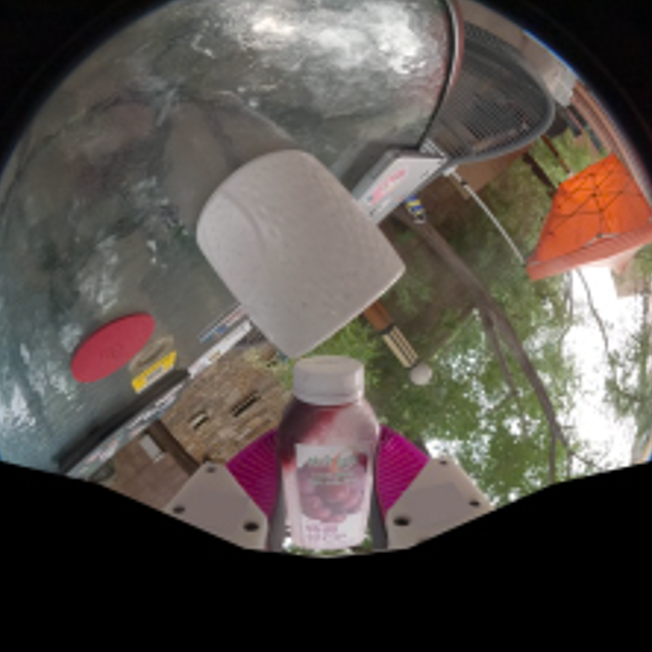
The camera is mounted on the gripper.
Q: Is it the case that point (527, 303) lies farther from the camera than the spot at (295, 248)? Return a boolean.
A: True
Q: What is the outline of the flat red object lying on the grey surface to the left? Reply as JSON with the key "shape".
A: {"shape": "oval"}
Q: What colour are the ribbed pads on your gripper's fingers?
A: The ribbed pads are magenta.
Q: Please report the distance between the lens and point (312, 107). Measure in m. A rough figure will do.
A: 0.1 m
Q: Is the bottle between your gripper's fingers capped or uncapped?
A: The bottle is capped.
